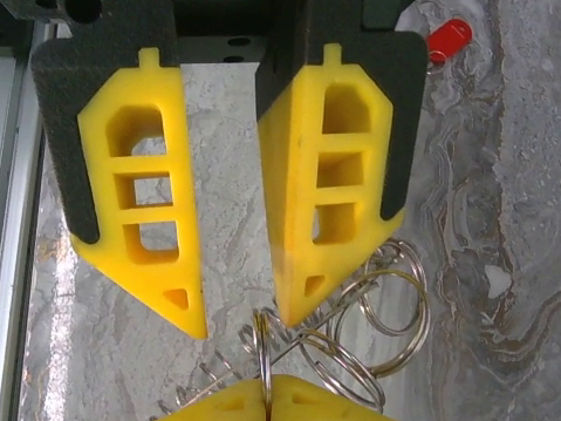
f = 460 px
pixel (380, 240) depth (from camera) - 106 millimetres
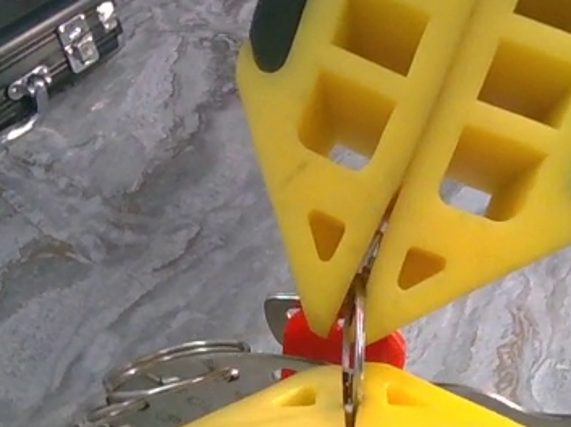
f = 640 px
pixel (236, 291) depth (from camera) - 357 millimetres
